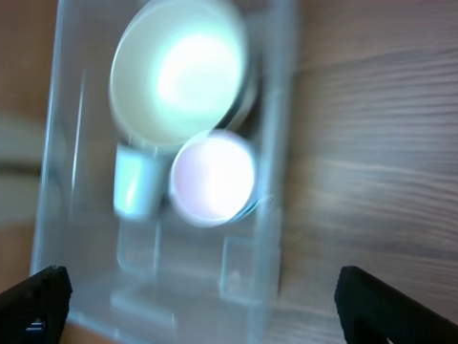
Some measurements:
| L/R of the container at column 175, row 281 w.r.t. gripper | left |
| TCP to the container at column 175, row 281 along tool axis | 25.3 centimeters |
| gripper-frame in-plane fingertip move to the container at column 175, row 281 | left 3.4 centimeters, down 24.4 centimeters |
